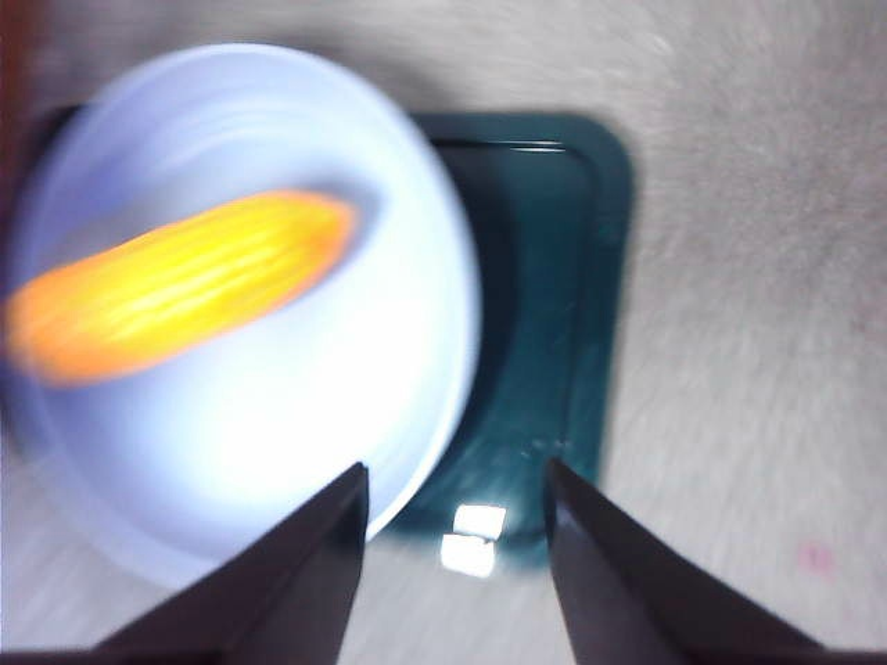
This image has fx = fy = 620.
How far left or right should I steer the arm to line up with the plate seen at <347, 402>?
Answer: left: 43 mm
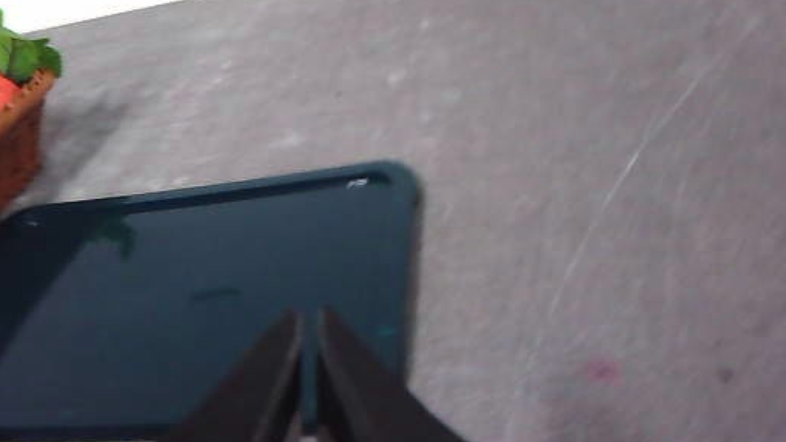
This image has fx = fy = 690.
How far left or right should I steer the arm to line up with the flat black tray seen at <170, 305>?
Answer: left: 66 mm
